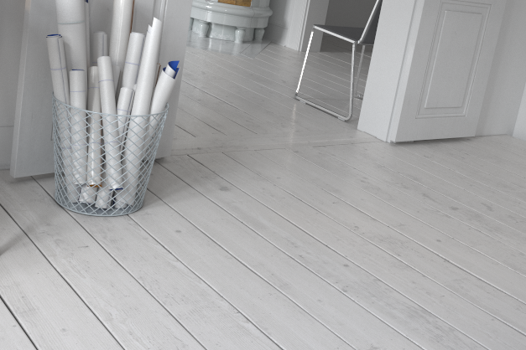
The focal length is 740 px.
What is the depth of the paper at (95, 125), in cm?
240.1
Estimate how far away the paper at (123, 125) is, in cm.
245.0
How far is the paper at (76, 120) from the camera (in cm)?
234.9
